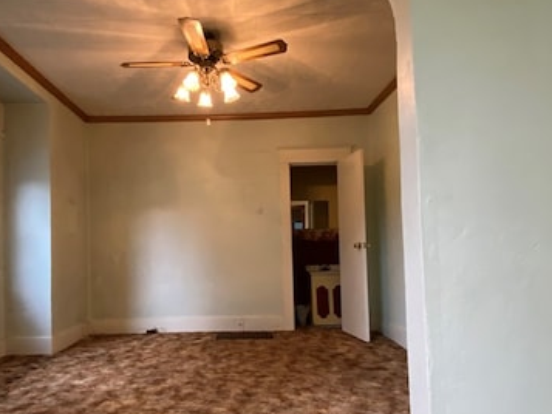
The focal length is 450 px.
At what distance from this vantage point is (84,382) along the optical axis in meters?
3.12

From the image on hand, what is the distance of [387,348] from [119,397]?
8.61 ft

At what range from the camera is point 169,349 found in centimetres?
420

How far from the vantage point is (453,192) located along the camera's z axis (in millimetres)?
1384

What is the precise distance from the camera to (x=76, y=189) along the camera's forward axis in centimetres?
483

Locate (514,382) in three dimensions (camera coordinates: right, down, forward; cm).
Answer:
(68, 51, 134)

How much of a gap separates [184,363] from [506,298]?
2.95m

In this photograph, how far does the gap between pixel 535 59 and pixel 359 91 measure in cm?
339

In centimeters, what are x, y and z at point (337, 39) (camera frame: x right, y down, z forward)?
(43, -122, 348)

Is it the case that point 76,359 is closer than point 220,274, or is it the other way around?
point 76,359

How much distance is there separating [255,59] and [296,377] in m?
2.45

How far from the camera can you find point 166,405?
267 centimetres

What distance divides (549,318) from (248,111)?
4.27 meters

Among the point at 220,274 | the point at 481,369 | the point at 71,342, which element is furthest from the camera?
the point at 220,274

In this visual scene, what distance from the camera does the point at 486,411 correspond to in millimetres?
1323

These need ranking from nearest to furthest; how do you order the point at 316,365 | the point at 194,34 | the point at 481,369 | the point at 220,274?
1. the point at 481,369
2. the point at 194,34
3. the point at 316,365
4. the point at 220,274

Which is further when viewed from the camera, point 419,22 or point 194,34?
point 194,34

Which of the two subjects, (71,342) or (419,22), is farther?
(71,342)

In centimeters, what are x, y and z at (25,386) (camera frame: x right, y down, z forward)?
(-180, 130, 299)

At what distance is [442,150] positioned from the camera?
1394 mm

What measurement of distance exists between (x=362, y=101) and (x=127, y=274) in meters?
3.29

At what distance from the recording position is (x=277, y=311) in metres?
5.26

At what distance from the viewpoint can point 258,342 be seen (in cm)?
459
